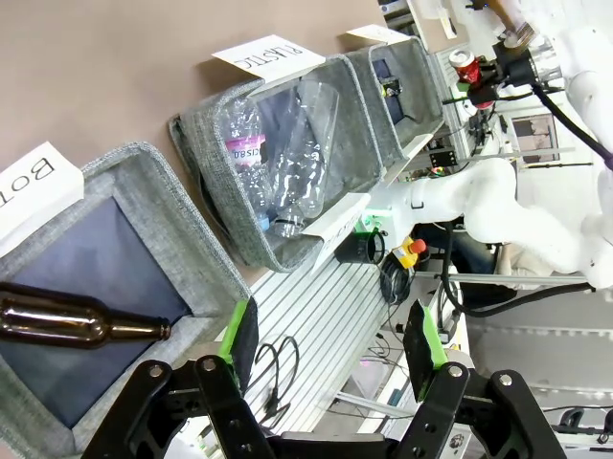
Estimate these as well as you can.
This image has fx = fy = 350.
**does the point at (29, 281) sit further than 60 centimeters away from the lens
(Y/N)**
N

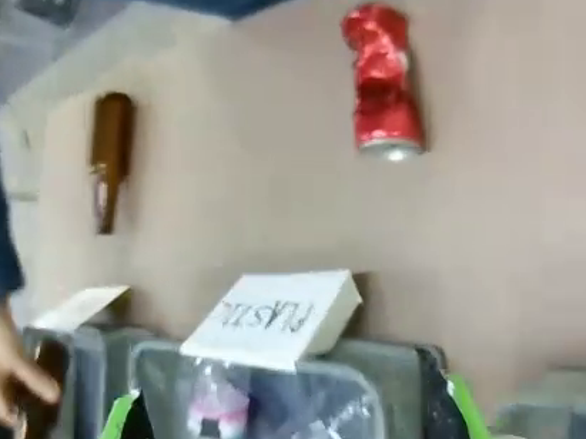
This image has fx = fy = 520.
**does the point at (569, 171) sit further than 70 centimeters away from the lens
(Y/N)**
N

